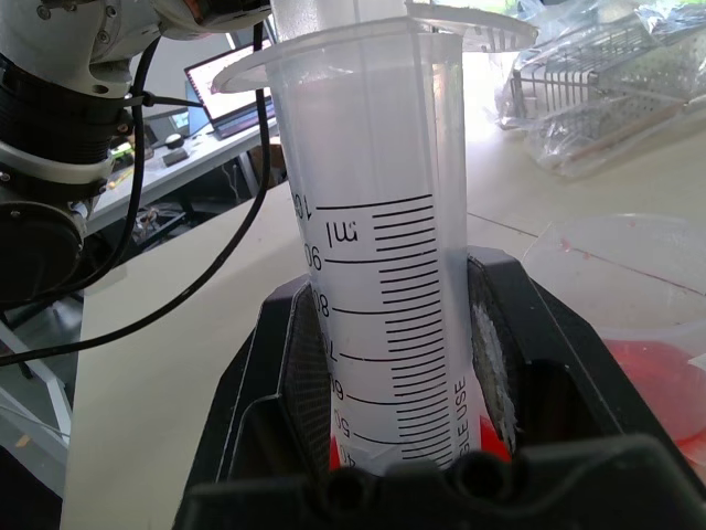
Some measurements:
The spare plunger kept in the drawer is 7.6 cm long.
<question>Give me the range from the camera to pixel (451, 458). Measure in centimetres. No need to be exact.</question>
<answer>Around 9 centimetres.</answer>
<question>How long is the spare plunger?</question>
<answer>7.6 cm</answer>
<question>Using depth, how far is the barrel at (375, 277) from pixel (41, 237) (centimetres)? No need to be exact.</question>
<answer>They're about 23 centimetres apart.</answer>
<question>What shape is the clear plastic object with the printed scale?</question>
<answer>A cylinder with a wide rim</answer>
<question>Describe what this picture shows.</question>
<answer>A black gripper holds a clear plastic tube with black volume markings above a pale table, with part of a robot arm, a black cable and a desk with a laptop behind it.</answer>
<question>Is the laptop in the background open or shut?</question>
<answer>The laptop is open.</answer>
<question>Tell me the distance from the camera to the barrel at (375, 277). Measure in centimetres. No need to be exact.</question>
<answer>About 8 centimetres.</answer>
